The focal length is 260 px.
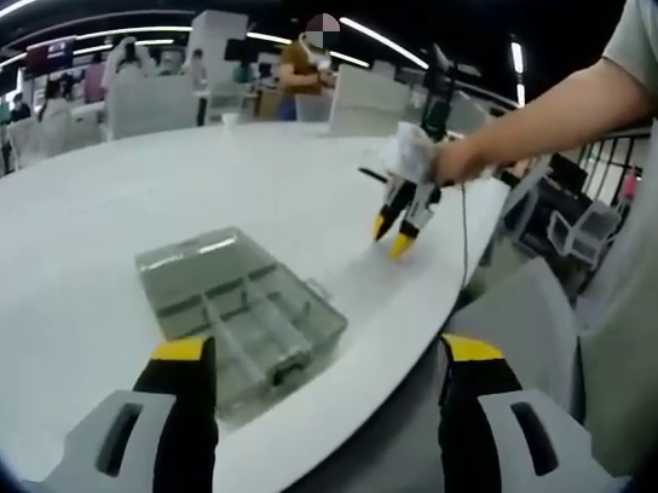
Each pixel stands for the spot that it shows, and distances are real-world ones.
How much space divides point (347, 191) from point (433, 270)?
0.31 meters

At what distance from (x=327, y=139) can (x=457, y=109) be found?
15.591ft

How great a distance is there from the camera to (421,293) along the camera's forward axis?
1.267 feet

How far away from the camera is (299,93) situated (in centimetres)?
138.4

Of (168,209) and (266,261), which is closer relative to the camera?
(266,261)

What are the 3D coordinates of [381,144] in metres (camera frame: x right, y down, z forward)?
(0.284, -0.542, 1.281)

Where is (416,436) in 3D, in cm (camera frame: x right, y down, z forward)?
(8.7, 19.0, 19.3)

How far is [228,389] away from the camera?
0.21 meters

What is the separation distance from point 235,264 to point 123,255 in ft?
0.63

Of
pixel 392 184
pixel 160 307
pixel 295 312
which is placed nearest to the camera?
pixel 160 307

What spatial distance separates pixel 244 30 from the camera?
11.620ft

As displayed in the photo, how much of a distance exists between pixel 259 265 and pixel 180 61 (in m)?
5.40

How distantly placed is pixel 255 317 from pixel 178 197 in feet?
1.12

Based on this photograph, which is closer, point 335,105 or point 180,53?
point 335,105

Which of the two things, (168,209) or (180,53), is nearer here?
(168,209)

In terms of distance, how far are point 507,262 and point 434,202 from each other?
8.080 ft

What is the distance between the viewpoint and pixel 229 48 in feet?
8.89

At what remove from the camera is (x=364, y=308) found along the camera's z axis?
0.34m

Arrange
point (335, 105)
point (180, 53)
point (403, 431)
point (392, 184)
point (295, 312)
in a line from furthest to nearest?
point (180, 53), point (335, 105), point (392, 184), point (295, 312), point (403, 431)

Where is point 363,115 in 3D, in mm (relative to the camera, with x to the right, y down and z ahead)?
(191, -707, 1259)

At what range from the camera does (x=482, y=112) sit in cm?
403.4

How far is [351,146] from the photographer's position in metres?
1.09

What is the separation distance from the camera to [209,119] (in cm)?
240.8
